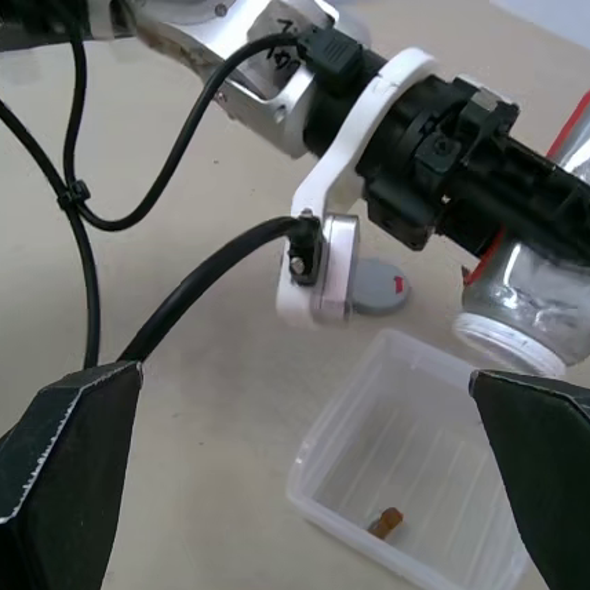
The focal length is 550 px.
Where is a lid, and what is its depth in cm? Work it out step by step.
Position in the image: (499, 341)
Endpoints: (455, 320), (564, 374)
Size in pixels = sqrt((564 - 455)^2 + (374 - 320)^2) = 122 px
True size ≈ 4.2 cm
Distance = focal length * true size / size in pixels = 550 * 4.2 / 122 = 18.9 cm
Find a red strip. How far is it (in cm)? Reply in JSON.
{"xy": [487, 255], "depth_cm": 20.6}
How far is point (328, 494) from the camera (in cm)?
27.4
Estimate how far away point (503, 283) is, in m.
0.196
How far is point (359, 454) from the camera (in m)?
0.291
